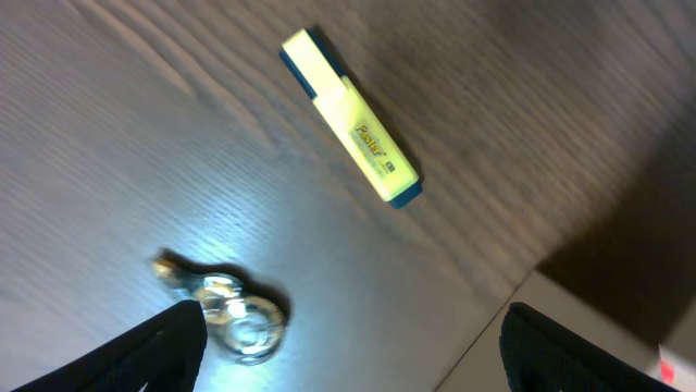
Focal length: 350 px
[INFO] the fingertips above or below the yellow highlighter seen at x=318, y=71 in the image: below
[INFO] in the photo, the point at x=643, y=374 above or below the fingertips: below
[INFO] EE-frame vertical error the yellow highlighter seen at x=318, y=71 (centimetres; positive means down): -5
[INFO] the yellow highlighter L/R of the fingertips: left
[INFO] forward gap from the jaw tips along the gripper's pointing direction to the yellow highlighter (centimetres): 14
